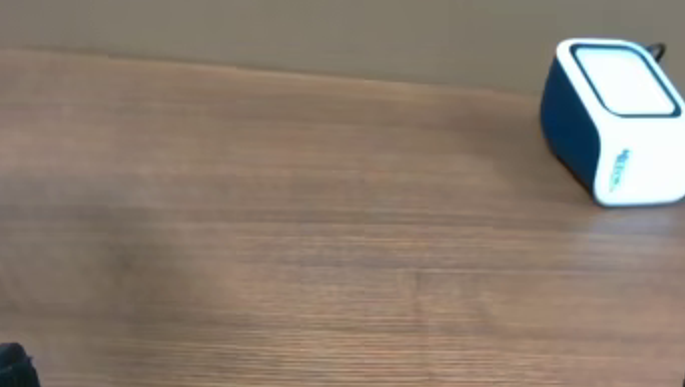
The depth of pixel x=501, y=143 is 54.8 centimetres.
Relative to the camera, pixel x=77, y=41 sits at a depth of 60.5 centimetres.
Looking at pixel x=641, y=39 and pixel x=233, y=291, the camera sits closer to pixel x=233, y=291.
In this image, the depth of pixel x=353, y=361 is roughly 33.3 centimetres.
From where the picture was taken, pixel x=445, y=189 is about 47.7 centimetres away.
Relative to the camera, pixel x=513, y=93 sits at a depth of 63.8 centimetres.
